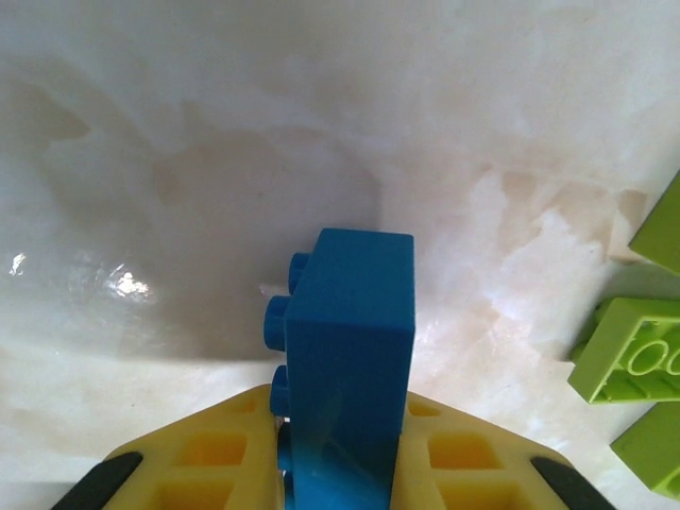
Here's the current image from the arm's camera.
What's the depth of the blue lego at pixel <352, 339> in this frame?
Approximately 2.5 inches.
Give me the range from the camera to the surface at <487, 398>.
Approximately 5.2 inches.
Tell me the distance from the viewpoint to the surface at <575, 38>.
Approximately 3.3 inches.
